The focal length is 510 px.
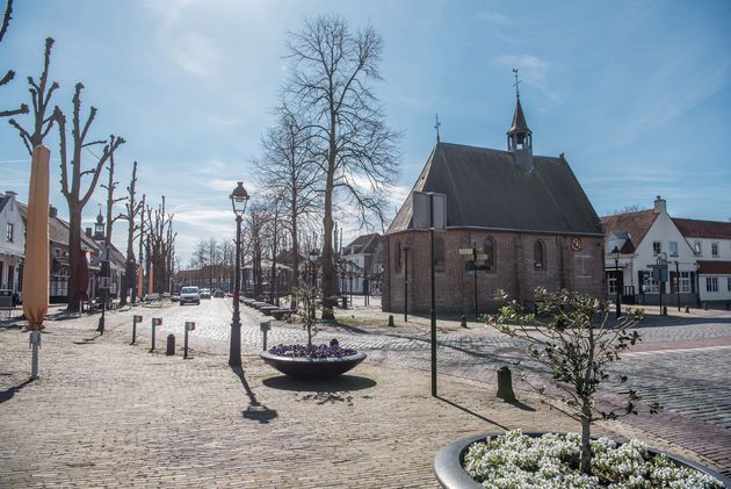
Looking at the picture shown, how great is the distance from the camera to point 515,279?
32812mm

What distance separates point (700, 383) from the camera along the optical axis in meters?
9.77

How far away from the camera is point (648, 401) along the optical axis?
8.42 metres

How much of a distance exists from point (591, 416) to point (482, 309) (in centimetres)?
2830

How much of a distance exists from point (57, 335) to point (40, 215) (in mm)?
7929

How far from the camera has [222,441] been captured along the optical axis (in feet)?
19.3

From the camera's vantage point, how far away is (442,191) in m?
33.2

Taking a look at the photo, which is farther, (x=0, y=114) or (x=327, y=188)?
(x=327, y=188)

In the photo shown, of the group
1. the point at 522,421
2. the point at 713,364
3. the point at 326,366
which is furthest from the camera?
the point at 713,364

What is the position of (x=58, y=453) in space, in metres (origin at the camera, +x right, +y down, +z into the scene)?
(-3.18, 2.16, 5.33)

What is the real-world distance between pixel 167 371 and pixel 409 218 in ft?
77.0

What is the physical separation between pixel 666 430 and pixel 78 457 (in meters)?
6.98

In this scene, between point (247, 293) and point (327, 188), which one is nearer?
point (327, 188)

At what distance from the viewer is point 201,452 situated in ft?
18.0

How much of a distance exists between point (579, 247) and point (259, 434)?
112ft

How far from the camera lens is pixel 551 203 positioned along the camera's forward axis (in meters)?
36.9

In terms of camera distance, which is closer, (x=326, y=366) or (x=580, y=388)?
(x=580, y=388)

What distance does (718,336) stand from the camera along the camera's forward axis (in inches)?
741

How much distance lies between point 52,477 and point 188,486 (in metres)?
1.28

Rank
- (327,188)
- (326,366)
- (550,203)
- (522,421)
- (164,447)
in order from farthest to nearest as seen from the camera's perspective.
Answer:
(550,203) > (327,188) > (326,366) > (522,421) > (164,447)

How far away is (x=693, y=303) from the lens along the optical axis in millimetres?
44375

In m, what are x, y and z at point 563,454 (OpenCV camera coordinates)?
(1.61, 1.71, 4.18)

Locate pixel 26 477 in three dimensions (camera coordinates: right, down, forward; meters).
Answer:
(-3.06, 2.10, 4.64)
